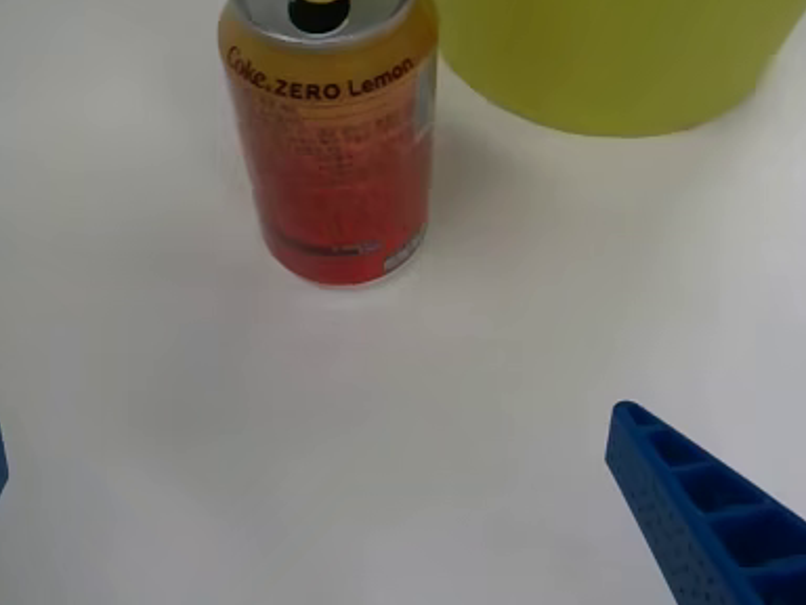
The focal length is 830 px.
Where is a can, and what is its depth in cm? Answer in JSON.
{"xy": [328, 108], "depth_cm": 22.7}
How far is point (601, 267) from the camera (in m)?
0.31
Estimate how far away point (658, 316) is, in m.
0.29
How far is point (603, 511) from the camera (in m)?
0.25
